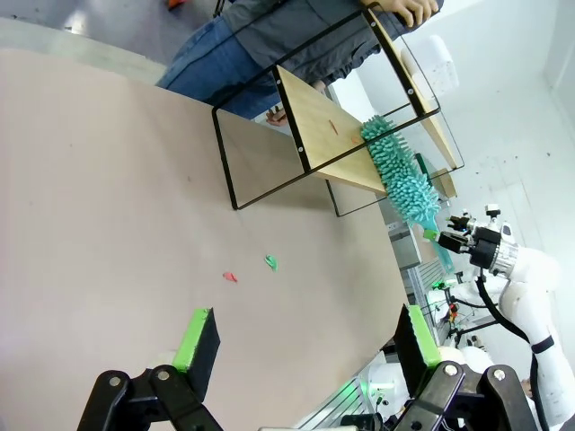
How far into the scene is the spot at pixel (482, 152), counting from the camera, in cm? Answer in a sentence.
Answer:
Measured from the camera, the spot at pixel (482, 152) is 327.5 centimeters away.
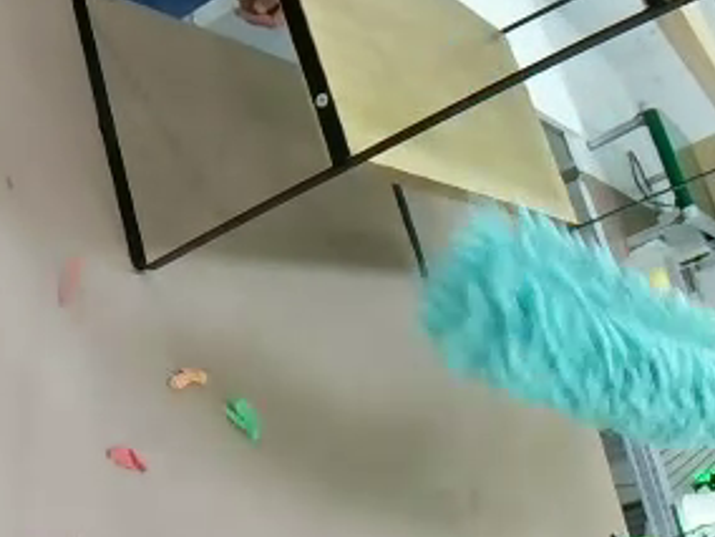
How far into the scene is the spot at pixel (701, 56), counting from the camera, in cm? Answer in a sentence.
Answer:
Measured from the camera, the spot at pixel (701, 56) is 51.5 centimeters away.
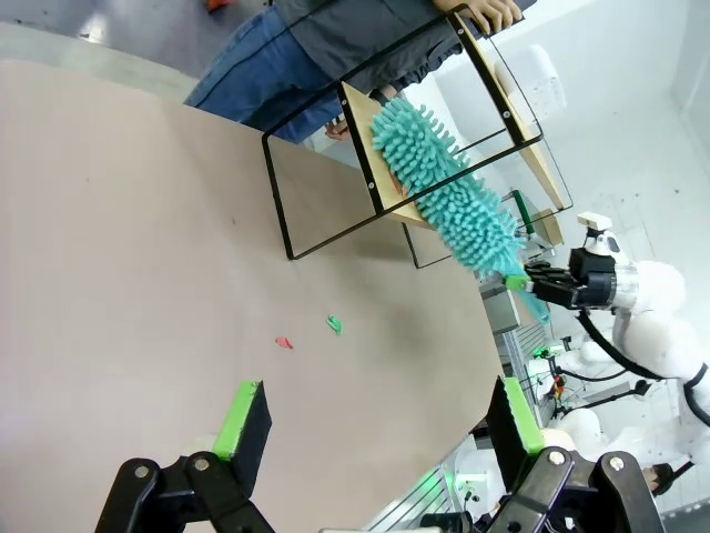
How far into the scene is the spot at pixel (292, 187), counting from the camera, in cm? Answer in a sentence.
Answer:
Measured from the camera, the spot at pixel (292, 187) is 65.2 centimeters away.
